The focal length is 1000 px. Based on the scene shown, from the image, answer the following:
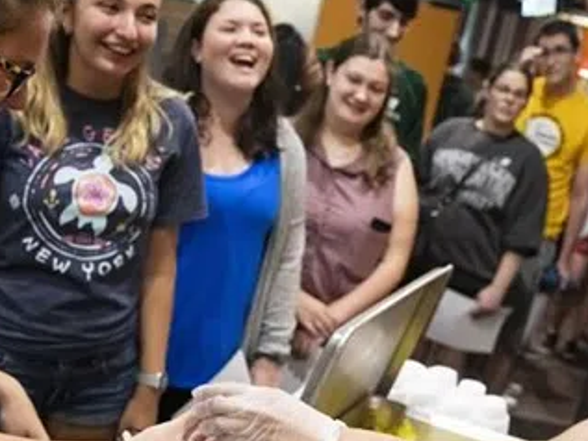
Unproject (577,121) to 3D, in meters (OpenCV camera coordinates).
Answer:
(1.47, -0.51, 5.08)

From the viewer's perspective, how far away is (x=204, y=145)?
238cm

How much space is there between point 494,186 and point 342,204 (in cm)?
101

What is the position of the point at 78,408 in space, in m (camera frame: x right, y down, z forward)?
(-0.44, 0.39, 2.09)

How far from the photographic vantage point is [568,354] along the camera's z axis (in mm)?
6683

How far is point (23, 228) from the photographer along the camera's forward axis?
1.94 m

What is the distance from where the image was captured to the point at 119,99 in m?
2.02

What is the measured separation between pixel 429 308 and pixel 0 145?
0.88 metres

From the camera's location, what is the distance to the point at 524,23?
16.9m

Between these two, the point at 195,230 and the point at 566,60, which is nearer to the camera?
the point at 195,230

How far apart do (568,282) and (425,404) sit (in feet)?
14.5

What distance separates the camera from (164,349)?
2206 mm

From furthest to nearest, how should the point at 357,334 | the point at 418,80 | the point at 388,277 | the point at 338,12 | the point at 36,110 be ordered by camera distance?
the point at 338,12
the point at 418,80
the point at 388,277
the point at 36,110
the point at 357,334

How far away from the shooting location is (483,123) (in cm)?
391

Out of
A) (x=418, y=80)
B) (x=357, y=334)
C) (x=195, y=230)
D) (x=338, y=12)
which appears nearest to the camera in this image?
(x=357, y=334)

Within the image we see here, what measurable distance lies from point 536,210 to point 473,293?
0.40m

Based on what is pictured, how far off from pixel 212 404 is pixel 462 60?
15.8 m

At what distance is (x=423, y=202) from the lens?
3.77 meters

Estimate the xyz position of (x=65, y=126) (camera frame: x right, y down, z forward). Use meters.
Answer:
(-0.43, -0.18, 1.95)

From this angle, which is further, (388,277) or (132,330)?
(388,277)

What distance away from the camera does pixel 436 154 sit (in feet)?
12.7

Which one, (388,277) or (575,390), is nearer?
(388,277)

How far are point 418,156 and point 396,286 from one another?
34.8 inches
